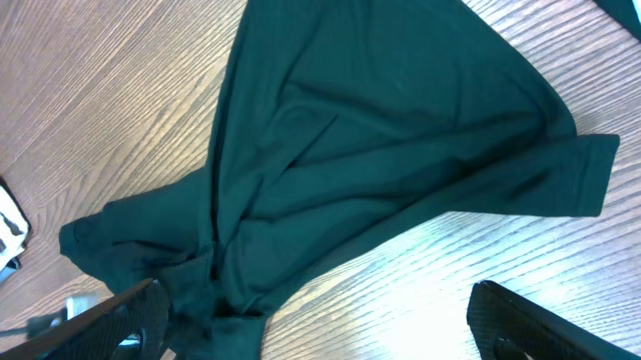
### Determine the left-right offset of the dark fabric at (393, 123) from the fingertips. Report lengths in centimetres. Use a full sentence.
Measured sideways from the fingers, the position of the dark fabric at (393, 123) is 7.2 centimeters right.

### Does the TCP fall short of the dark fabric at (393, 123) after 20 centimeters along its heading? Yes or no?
yes

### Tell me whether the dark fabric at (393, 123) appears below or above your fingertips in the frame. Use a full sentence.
In the frame, the dark fabric at (393, 123) is above the fingertips.

